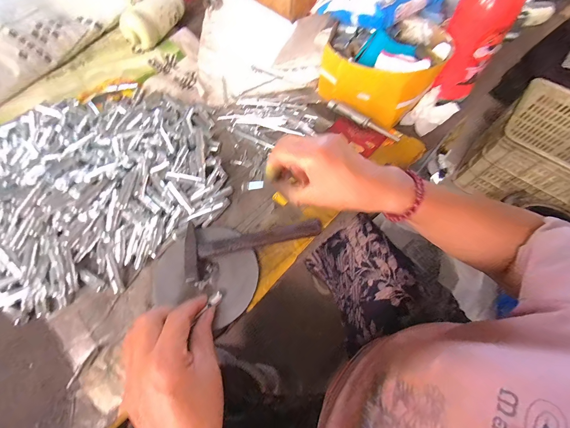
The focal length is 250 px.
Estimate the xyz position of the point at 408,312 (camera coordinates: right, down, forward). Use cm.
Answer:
(20.6, 16.3, 42.2)

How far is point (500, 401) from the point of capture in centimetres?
19.9

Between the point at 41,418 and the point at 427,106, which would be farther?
the point at 427,106

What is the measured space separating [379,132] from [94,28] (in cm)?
61.7

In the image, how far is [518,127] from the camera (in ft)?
3.437

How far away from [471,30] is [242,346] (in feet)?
3.001

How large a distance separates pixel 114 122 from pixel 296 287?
0.715m

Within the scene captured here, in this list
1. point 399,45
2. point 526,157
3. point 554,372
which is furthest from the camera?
point 526,157

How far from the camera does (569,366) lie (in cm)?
19.0

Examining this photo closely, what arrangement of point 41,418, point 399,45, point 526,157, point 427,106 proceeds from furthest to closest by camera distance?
1. point 526,157
2. point 427,106
3. point 399,45
4. point 41,418

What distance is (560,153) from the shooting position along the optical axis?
3.379 feet

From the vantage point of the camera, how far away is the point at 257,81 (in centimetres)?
49.3

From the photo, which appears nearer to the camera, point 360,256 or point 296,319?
point 360,256

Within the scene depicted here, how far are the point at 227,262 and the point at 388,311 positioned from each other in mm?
288

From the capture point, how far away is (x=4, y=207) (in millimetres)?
315

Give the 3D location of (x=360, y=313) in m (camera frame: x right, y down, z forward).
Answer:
(0.133, 0.176, 0.450)

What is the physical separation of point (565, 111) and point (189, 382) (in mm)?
1409

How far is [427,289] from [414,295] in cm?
3.4

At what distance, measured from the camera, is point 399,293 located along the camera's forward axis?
0.427m

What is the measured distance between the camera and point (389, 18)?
36.8 cm

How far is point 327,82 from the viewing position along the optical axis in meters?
0.433

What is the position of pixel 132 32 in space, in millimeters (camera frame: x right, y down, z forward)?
(-294, -350, 490)

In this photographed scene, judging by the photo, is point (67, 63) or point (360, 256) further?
point (67, 63)
